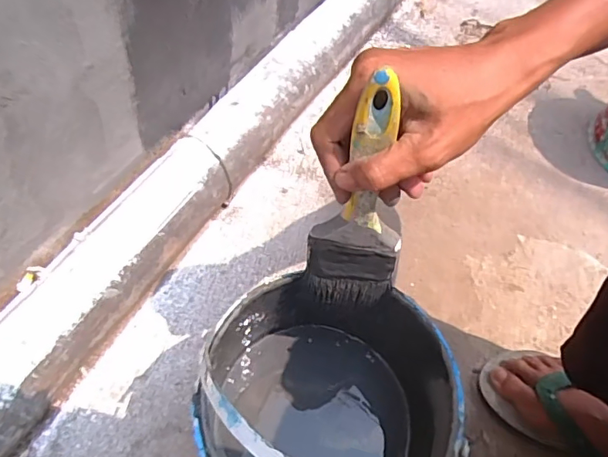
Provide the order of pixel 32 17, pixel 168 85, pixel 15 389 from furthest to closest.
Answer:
pixel 168 85 > pixel 15 389 > pixel 32 17

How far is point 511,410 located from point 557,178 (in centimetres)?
37.2

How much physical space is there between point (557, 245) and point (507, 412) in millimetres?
249

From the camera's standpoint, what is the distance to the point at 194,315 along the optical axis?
55.1 centimetres

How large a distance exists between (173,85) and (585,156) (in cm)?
61.4

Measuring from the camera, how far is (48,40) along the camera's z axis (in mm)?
375

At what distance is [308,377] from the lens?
0.449 m

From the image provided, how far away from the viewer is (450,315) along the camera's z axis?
58.7 centimetres

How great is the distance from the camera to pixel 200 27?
54.6cm

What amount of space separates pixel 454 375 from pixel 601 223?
467mm

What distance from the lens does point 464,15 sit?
941 mm

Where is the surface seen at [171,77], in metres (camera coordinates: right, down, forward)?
(-0.145, -0.165, 0.544)

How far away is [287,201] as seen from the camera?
0.655 metres

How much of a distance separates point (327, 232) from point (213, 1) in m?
0.348

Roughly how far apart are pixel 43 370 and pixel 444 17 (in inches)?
34.07

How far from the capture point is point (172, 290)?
56.5 centimetres

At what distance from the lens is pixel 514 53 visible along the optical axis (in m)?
0.266

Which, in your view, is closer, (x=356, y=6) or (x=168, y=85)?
(x=168, y=85)

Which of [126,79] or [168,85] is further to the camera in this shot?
[168,85]

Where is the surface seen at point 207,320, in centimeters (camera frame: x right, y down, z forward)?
(-10.6, 10.2, 55.0)

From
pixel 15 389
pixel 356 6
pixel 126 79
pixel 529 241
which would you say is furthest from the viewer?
pixel 356 6

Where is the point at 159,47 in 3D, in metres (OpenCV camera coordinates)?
(-0.145, -0.182, 0.499)

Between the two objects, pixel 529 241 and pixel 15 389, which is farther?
pixel 529 241
